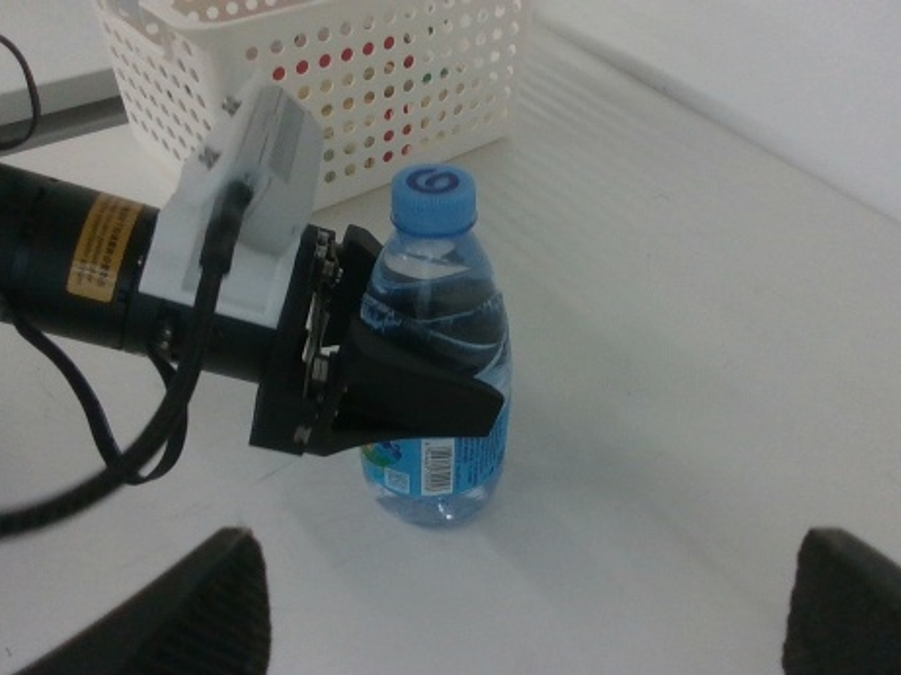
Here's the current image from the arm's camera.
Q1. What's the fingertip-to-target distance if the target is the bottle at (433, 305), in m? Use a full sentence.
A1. Distance from the claw tips to the bottle at (433, 305) is estimated at 0.204 metres.

